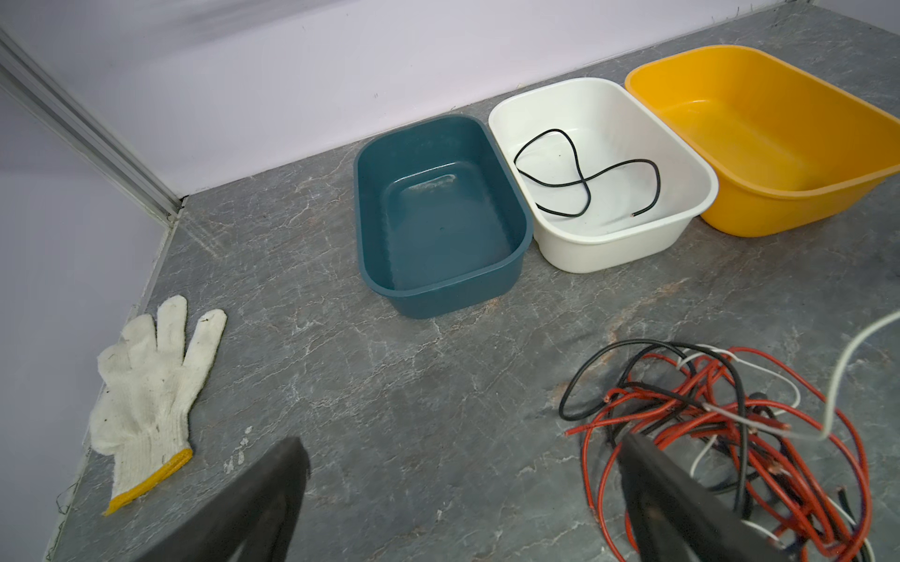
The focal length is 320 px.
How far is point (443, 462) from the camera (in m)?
0.251
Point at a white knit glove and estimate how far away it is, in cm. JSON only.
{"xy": [154, 377], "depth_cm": 33.3}
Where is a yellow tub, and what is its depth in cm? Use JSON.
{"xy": [801, 147], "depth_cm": 34.8}
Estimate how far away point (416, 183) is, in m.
0.438
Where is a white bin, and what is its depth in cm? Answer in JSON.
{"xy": [614, 129], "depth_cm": 39.5}
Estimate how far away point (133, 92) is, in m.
0.446
